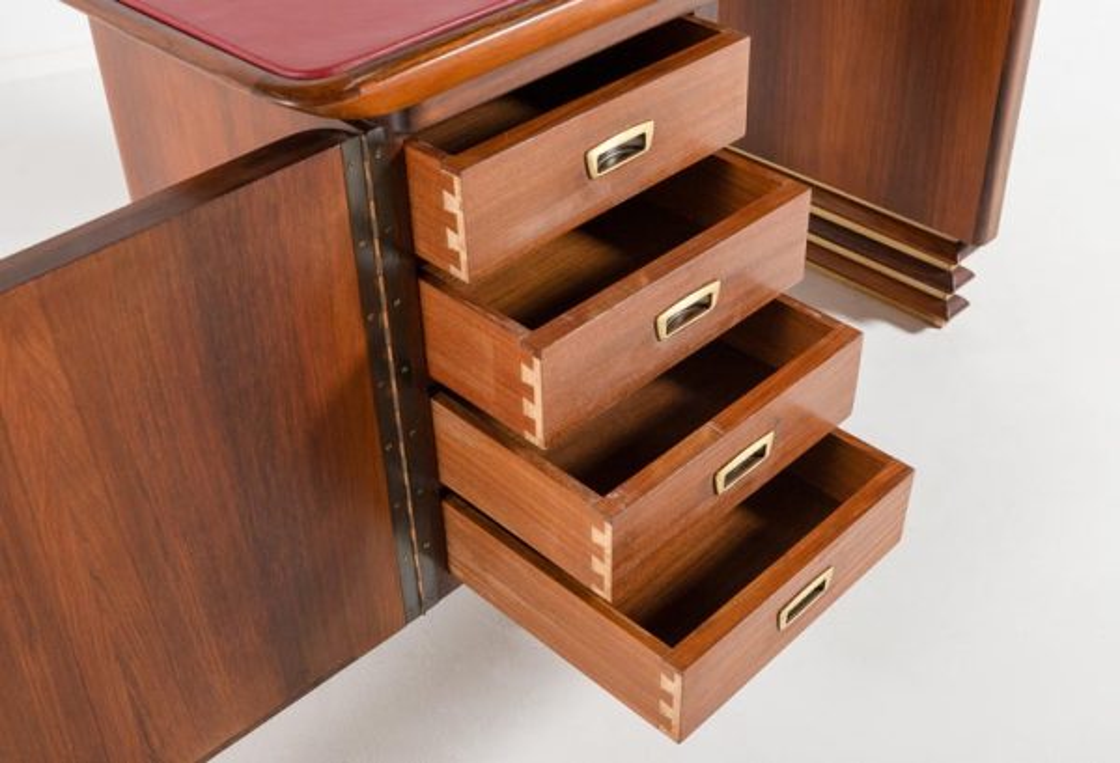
(1) distance from camera to the recessed brass handle at pixel x=620, y=150? Answer in a sentence.
Solution: The depth is 219 centimetres.
(2) Check whether the width of the dovetail joint at pixel x=456, y=228 is under 3.9 centimetres. Write 1 for yes and 0 for no.
Solution: 1
(3) Give me a length estimate for the dovetail joint at pixel x=456, y=228. Tell me briefly.
Solution: Best guess, 10 centimetres.
(4) Give me the depth of the open drawer at pixel x=717, y=590. Tell me briefly.
Solution: Close to 235 centimetres.
(5) how big is the recessed brass handle at pixel x=620, y=150 lengthwise
Answer in a sentence.
Solution: I make the recessed brass handle at pixel x=620, y=150 about 8 centimetres.
